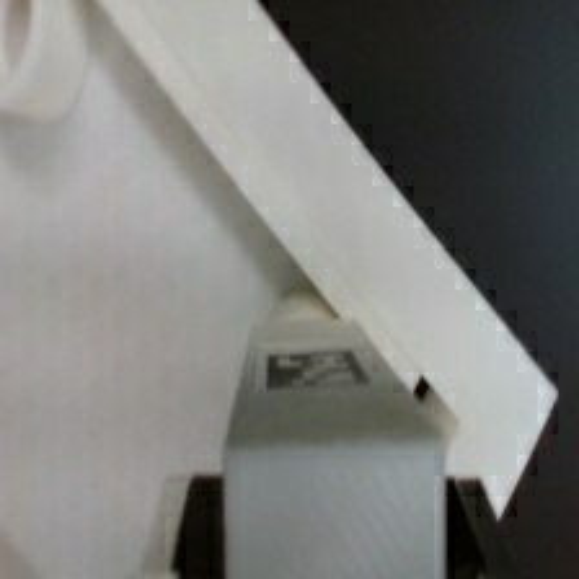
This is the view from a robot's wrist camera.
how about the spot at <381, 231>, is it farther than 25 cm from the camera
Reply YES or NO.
NO

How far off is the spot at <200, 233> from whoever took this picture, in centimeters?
I'd say 15 cm.

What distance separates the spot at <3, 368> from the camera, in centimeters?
It's about 16 cm away.

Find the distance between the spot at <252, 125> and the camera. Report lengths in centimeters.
It's roughly 12 cm from the lens.

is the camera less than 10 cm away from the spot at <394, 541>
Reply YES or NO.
YES

